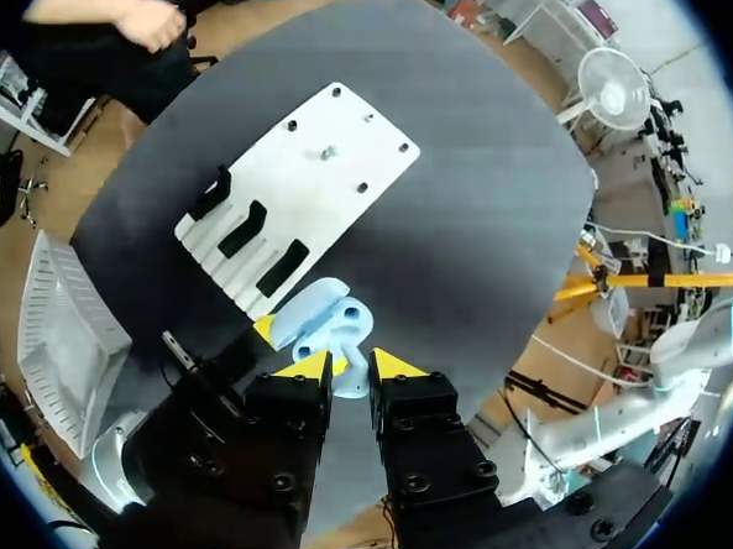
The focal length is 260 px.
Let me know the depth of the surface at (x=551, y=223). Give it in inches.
14.6 in

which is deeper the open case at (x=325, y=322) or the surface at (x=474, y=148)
the surface at (x=474, y=148)

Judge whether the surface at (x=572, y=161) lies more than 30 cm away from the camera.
yes

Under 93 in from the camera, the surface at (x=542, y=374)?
yes

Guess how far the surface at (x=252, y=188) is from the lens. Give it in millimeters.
275 mm

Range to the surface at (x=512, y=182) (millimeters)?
352 mm

